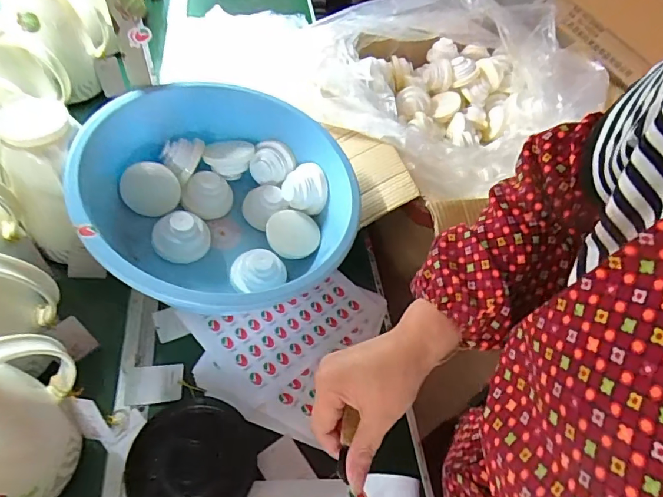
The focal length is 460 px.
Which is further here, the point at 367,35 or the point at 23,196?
the point at 367,35

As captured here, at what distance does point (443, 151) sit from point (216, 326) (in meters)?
0.450

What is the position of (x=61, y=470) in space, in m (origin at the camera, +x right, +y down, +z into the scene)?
(-0.292, 0.241, 0.497)

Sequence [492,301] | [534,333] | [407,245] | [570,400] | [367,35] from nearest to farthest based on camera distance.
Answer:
[570,400], [534,333], [492,301], [407,245], [367,35]

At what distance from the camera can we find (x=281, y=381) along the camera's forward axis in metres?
0.596

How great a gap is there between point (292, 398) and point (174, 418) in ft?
0.466

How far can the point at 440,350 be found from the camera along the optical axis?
0.387 m

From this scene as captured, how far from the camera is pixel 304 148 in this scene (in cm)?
72.6

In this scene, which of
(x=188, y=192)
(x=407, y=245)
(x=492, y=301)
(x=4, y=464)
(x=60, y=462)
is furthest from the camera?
(x=407, y=245)

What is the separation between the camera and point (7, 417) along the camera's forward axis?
0.422 m

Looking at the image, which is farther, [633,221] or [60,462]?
[60,462]

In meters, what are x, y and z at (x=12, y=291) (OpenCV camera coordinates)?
(-0.372, 0.050, 0.534)

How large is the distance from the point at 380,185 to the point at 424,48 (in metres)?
0.657

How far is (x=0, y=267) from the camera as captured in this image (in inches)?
18.54

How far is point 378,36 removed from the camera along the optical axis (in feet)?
3.564

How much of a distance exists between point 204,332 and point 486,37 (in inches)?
42.06

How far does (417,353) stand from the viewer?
0.386 m

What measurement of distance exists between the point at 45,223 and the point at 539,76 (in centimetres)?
106.0

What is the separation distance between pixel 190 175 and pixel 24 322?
292mm

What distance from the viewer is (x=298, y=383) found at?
597mm

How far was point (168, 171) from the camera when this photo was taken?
0.663 m

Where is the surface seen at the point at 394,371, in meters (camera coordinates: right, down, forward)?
(0.053, 0.103, 0.382)

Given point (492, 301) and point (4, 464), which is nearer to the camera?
point (492, 301)
